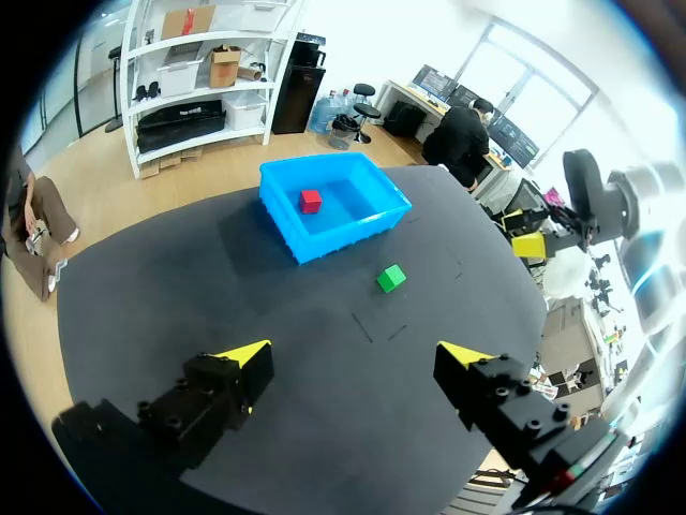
How far back from the lens is pixel (359, 333)? Tell me briefly. In this image, the depth of pixel (359, 333) is roughly 0.308 meters.
How far back from the lens is pixel (379, 251)? Tell me briefly. In this image, the depth of pixel (379, 251) is roughly 0.406 meters.
How far back from the lens is pixel (313, 215)? Tell me briefly. In this image, the depth of pixel (313, 215) is roughly 0.388 meters.
